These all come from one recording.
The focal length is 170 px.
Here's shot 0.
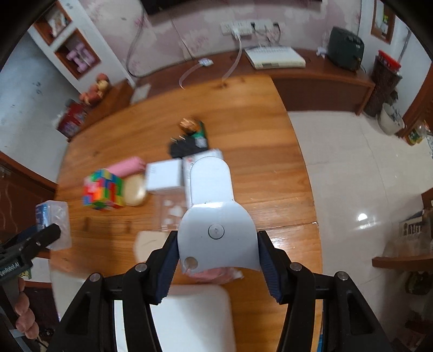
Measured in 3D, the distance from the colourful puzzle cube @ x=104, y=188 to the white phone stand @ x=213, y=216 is 8.2 in.
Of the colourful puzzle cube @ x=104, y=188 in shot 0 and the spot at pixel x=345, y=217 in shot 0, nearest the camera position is the colourful puzzle cube @ x=104, y=188 in shot 0.
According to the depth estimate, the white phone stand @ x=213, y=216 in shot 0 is 4.2 in from the camera.
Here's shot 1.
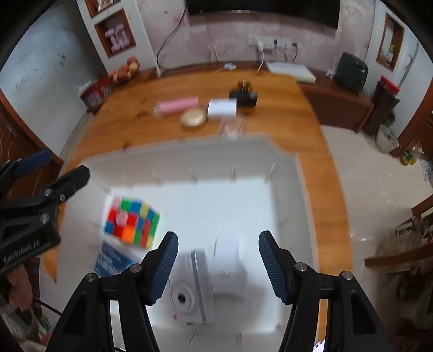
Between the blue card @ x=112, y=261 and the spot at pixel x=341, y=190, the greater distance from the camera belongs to the spot at pixel x=341, y=190.
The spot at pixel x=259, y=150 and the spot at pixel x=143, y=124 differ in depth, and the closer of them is the spot at pixel x=259, y=150.
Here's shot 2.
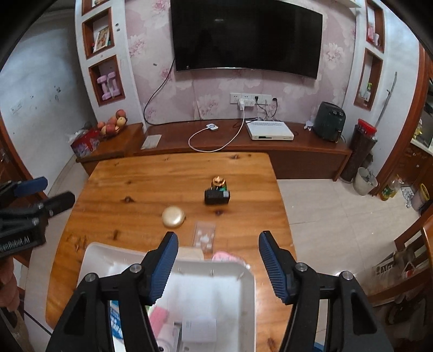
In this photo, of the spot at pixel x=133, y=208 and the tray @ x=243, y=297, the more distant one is the spot at pixel x=133, y=208.
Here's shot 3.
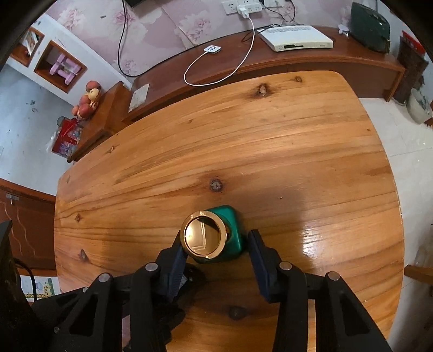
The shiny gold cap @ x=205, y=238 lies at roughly 3.6 in from the camera.
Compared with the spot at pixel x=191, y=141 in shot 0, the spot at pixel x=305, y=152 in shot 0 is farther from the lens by 26.2 in.
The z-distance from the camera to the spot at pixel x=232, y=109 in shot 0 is 11.0 in.
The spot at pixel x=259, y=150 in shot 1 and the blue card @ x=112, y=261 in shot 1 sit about 9.6 in from each other.
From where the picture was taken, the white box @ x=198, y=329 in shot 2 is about 7.4 in away.
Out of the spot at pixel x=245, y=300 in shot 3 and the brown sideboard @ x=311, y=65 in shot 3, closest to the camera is the spot at pixel x=245, y=300 in shot 3.
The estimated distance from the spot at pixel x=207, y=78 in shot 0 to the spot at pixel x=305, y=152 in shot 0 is 28.2 in.
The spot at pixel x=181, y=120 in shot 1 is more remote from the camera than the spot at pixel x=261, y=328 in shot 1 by 6.0 in.
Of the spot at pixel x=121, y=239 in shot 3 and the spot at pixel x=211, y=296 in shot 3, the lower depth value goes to the spot at pixel x=211, y=296 in shot 3.
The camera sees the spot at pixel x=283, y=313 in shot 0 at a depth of 6.3 in.
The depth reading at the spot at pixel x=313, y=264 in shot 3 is 4.0 in.
